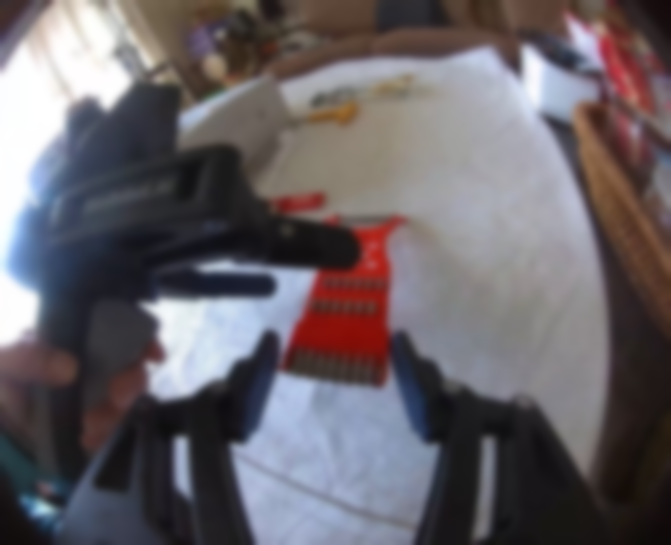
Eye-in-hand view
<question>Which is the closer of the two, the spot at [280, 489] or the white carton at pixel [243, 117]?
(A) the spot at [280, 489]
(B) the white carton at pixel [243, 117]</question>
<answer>(A) the spot at [280, 489]</answer>
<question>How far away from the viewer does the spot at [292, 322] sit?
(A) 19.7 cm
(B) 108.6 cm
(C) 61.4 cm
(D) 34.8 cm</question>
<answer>(A) 19.7 cm</answer>
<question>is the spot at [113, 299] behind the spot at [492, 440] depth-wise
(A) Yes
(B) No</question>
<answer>(B) No</answer>
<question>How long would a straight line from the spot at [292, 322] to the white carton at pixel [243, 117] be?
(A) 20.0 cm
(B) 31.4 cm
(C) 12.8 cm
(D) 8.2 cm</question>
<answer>(B) 31.4 cm</answer>
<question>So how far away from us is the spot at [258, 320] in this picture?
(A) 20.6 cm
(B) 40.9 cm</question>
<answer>(A) 20.6 cm</answer>
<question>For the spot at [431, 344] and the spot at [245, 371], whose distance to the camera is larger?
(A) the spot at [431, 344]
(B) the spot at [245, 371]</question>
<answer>(A) the spot at [431, 344]</answer>
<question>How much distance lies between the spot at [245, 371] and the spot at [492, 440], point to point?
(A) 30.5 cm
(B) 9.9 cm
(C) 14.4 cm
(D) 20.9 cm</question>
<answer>(C) 14.4 cm</answer>
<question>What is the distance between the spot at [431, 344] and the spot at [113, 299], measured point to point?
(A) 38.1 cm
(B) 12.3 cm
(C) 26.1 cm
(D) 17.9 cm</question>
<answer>(D) 17.9 cm</answer>
